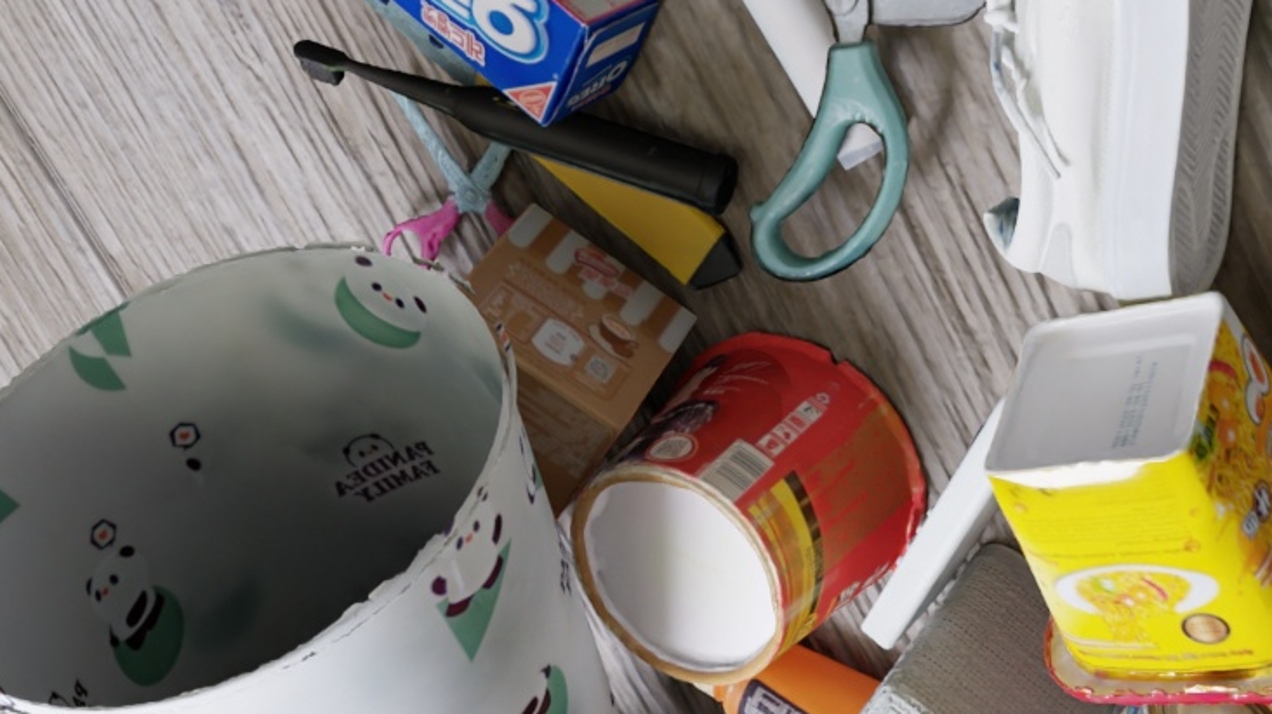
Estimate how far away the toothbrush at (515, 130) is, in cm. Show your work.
Edges: (294, 44), (736, 189)
Physical span across the view ≈ 20.3 cm
Span in the image = sqrt((736 - 294)^2 + (189 - 44)^2) = 465 px
Focal length ≈ 1590 px
Distance = focal length * physical span / span in the image = 1590 * 20.3 / 465 = 69.4 cm
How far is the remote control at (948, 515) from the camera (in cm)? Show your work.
Edges: (1003, 405), (861, 631)
Physical span across the view ≈ 11.2 cm
Span in the image = sqrt((1003 - 861)^2 + (631 - 405)^2) = 267 px
Distance = focal length * physical span / span in the image = 1590 * 11.2 / 267 = 66.7 cm
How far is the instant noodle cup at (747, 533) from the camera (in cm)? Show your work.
Edges: (870, 378), (630, 652)
Physical span across the view ≈ 16.1 cm
Span in the image = sqrt((870 - 630)^2 + (652 - 378)^2) = 364 px
Distance = focal length * physical span / span in the image = 1590 * 16.1 / 364 = 70.3 cm
